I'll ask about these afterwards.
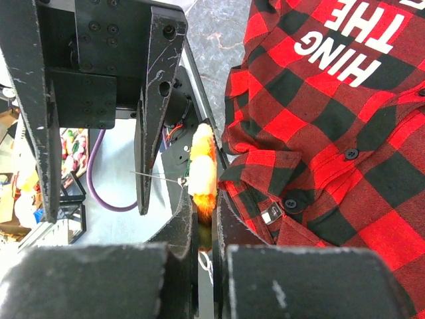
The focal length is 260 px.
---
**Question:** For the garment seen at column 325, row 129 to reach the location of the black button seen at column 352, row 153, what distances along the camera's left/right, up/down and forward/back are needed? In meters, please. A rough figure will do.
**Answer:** 0.02 metres right, 0.03 metres down and 0.02 metres back

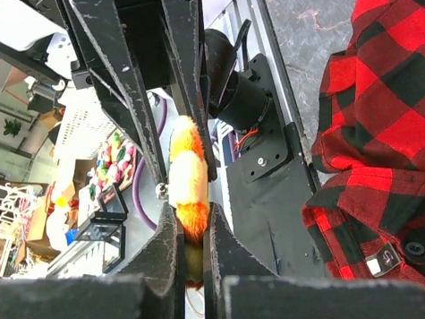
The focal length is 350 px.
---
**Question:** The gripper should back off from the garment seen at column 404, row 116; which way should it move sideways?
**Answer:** left

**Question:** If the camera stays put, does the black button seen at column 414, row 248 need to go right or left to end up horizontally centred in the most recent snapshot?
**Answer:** left

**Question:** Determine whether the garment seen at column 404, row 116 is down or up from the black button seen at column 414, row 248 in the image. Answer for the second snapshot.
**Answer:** up

